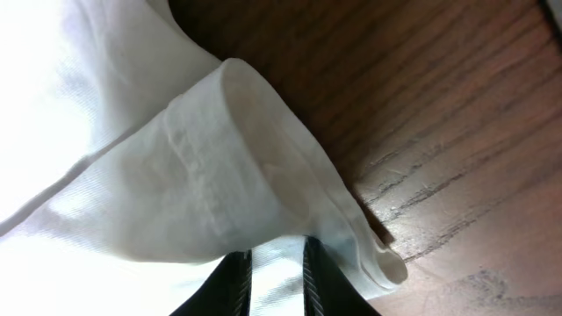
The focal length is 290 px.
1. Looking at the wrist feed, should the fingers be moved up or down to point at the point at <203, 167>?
up
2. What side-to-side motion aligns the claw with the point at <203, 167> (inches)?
0.9 in left
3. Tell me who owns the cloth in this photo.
The photo doesn't show who owns the cloth, so I can't tell.
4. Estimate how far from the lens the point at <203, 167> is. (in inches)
3.3 in
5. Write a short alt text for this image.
A pale, folded cloth lies on a dark brown wood-grain surface, with dark gripper tips at the bottom edge.
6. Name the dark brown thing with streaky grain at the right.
A wood-grain surface
